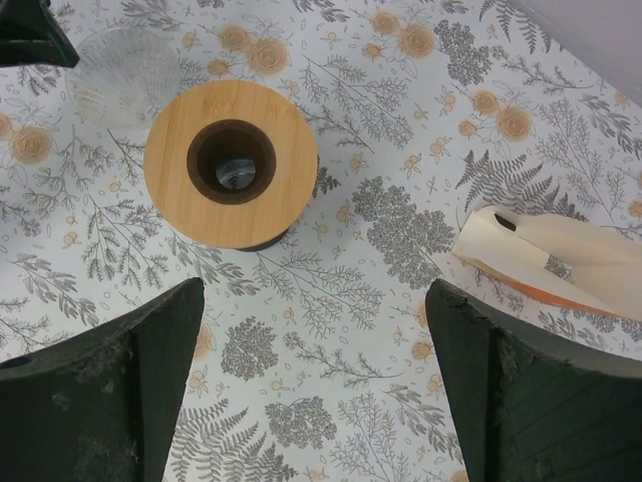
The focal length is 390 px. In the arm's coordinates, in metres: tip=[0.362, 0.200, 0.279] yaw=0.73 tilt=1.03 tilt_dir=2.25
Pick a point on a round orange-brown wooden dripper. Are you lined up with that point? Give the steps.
Round orange-brown wooden dripper: pixel (244, 223)
Where the gripper would land if it went straight down: (293, 296)
Gap right in the picture ≈ -0.039 m
Gap up in the picture ≈ 0.048 m
Picture right, in the arm's axes = (cos(yaw), sin(yaw)) = (cos(0.73), sin(0.73)) = (0.745, 0.667)
Picture up, in the arm's axes = (-sin(yaw), cos(yaw)) = (-0.667, 0.745)
Move = gap right · picture right + gap up · picture up = -0.039 · (0.745, 0.667) + 0.048 · (-0.667, 0.745) = (-0.061, 0.010) m
Goal = tip + move = (0.362, 0.200) + (-0.061, 0.010) = (0.301, 0.210) m
Distance to move = √((-0.061)² + 0.010²) = 0.062 m
Lined up (within 0.02 m)? 0.062 ≥ 0.02, so no
